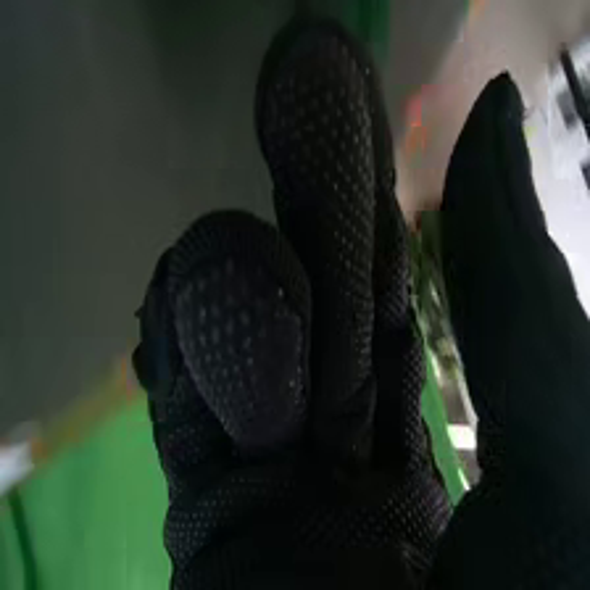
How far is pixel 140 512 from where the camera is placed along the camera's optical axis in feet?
3.833

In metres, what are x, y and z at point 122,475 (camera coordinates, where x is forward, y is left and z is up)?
(1.181, 0.702, -0.410)

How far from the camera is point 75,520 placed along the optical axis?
3.747ft

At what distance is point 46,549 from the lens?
43.98 inches

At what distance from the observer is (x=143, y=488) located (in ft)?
3.874

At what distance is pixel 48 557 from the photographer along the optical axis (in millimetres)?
1114

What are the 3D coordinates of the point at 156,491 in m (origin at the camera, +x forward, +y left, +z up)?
(1.183, 0.565, -0.446)

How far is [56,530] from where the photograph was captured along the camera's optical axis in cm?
113.0

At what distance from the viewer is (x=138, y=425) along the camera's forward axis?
1212 millimetres

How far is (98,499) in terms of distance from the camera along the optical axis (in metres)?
1.161

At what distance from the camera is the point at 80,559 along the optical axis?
112.4cm
